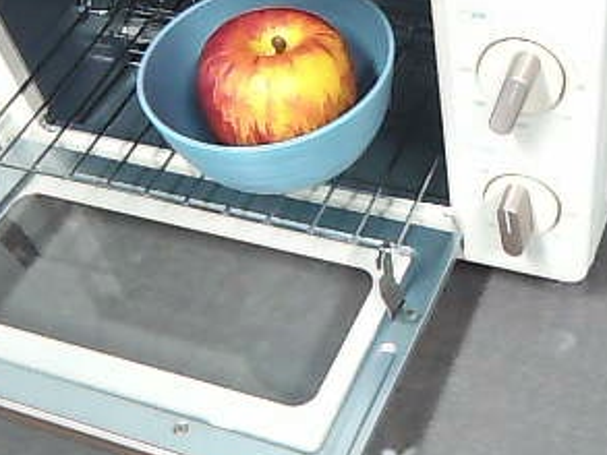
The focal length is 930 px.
**Please give distance of the spot at pixel 485,286 from the spot at pixel 409,383. I need it in centimetres.**
7.4 cm

**Compute the depth of the spot at pixel 106,276 in camera coordinates. I need it in centimetres.**
56.6 cm

**Depth of the spot at pixel 158,420 from the viewer? I need it in centimetres.**
42.7 cm

**From where this photo was taken, how far away is the spot at pixel 102,19? I need it in centimetres.**
60.2 cm

**is the spot at pixel 512,172 more distant from the lens than the spot at pixel 574,286**
nope

